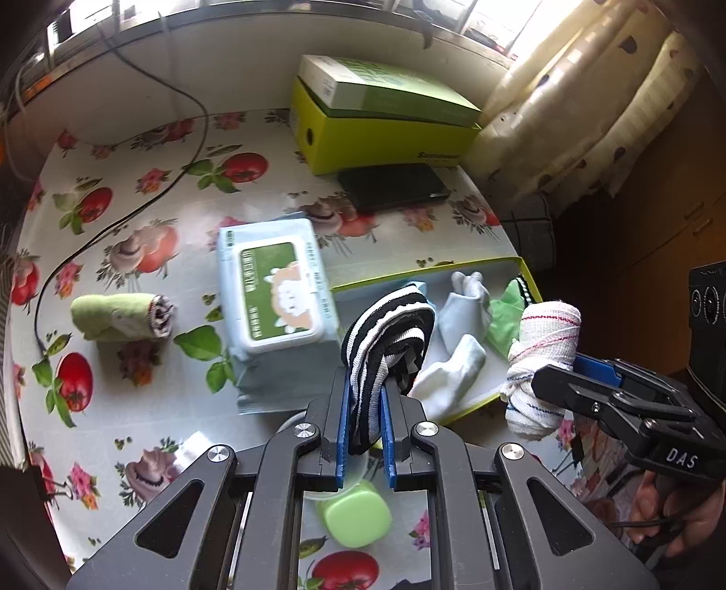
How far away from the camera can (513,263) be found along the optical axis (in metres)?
0.356

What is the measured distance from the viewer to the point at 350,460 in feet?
0.604

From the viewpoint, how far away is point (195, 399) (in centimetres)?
21.6

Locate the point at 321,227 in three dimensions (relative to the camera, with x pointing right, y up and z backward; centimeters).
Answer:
(-4.6, 9.1, -32.0)

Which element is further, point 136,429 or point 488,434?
point 488,434

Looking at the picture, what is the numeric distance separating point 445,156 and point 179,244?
1.380 ft

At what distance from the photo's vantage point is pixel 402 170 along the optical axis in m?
0.386

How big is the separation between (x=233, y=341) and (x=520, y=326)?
197 mm

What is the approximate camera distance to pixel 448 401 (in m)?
0.214

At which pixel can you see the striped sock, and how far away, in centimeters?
[386, 336], 11.2 centimeters

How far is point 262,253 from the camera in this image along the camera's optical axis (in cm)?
21.8

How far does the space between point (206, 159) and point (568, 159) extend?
63.3 centimetres

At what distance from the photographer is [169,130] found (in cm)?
31.8

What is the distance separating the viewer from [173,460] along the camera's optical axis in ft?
0.612

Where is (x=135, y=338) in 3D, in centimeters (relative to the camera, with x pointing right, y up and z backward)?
(-21.0, -3.1, -19.5)

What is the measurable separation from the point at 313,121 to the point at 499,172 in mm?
392

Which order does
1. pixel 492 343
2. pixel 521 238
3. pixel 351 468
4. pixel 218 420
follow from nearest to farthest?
pixel 351 468 → pixel 218 420 → pixel 492 343 → pixel 521 238

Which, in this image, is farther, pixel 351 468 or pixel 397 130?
pixel 397 130
